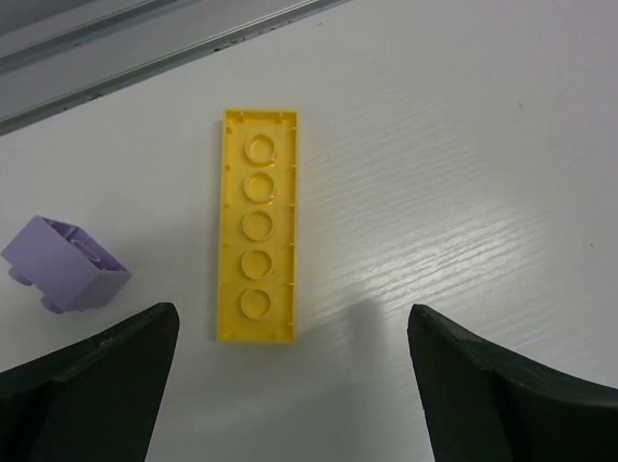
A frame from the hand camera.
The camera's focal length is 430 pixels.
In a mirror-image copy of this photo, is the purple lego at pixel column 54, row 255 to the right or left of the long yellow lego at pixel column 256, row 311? right
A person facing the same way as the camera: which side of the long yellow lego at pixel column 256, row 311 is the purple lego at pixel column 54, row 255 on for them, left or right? left
